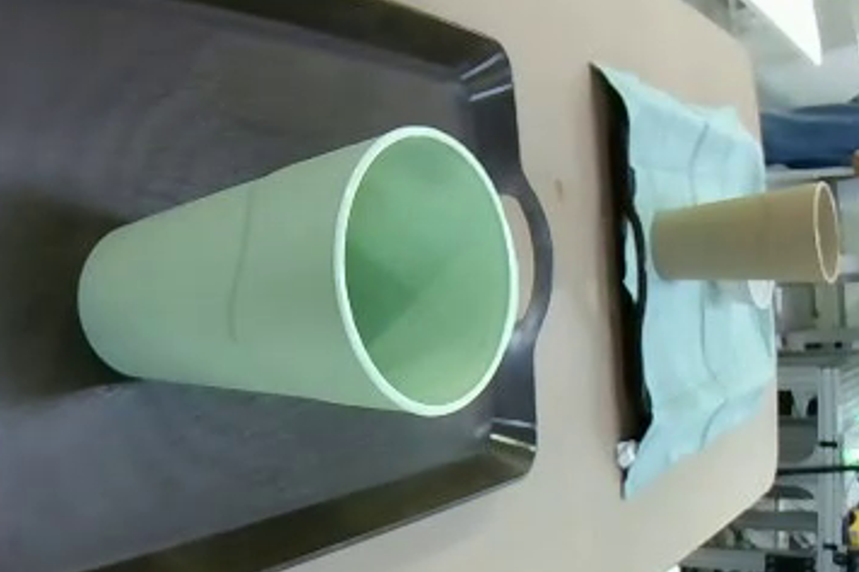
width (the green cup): 74 millimetres
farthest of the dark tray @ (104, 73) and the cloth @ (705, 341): the cloth
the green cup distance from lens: 240 millimetres
